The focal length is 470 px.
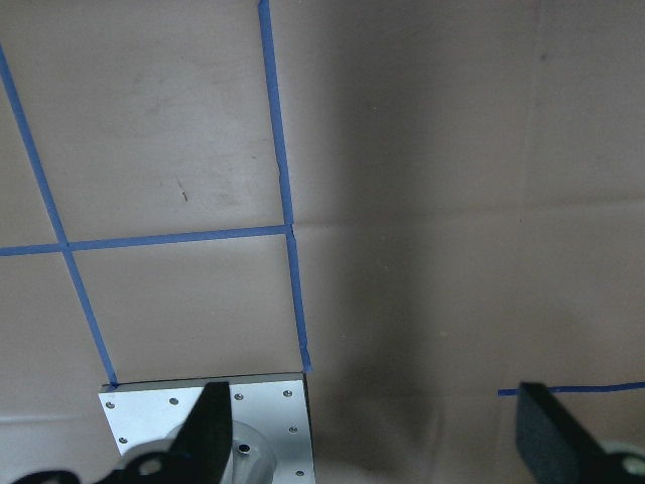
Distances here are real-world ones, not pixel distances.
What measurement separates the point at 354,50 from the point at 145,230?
10.98 inches

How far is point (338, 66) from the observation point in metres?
0.426

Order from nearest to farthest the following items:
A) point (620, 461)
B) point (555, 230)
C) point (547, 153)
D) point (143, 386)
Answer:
point (620, 461), point (547, 153), point (555, 230), point (143, 386)

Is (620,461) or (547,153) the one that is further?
(547,153)

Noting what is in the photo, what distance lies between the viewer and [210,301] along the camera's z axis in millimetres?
538

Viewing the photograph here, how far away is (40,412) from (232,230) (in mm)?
381

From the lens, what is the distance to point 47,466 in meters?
0.660

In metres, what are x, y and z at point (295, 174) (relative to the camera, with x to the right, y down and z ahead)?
(-0.035, -0.066, 0.471)

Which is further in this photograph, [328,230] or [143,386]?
[143,386]

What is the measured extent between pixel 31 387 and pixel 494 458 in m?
0.616

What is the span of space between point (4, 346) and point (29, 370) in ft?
0.140

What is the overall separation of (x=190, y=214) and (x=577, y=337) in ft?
1.526

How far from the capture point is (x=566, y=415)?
0.384 ft

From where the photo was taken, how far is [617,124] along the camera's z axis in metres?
0.450

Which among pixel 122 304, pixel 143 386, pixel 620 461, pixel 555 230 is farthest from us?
pixel 143 386

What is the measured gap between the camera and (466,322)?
21.60 inches

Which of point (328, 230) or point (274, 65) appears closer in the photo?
point (274, 65)

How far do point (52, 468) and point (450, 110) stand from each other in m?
0.707

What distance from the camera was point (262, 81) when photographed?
431mm

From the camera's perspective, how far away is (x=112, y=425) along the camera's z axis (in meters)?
0.608

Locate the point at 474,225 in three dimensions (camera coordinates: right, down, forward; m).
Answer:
(0.150, -0.016, 0.495)

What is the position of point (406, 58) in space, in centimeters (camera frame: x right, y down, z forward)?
(6.8, -16.4, 42.3)

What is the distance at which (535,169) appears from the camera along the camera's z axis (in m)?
0.469
